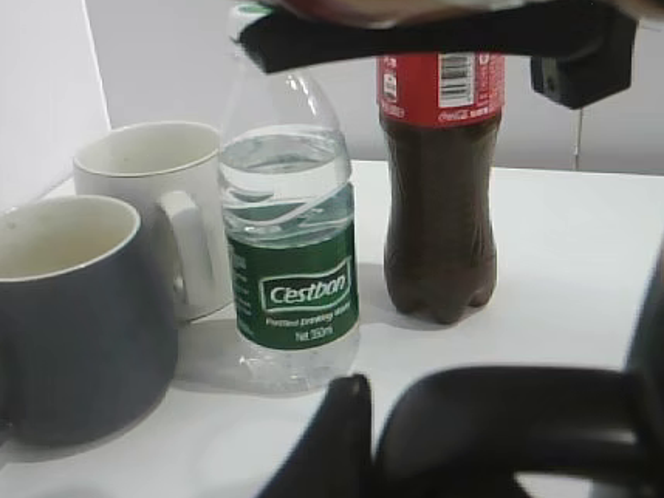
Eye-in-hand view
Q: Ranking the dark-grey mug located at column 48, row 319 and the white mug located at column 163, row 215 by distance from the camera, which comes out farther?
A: white mug
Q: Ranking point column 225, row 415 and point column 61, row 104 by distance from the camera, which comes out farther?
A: point column 61, row 104
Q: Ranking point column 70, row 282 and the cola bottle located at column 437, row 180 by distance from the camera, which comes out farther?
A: cola bottle located at column 437, row 180
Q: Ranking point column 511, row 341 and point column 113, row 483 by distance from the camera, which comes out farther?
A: point column 511, row 341
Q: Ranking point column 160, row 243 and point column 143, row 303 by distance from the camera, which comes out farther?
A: point column 160, row 243
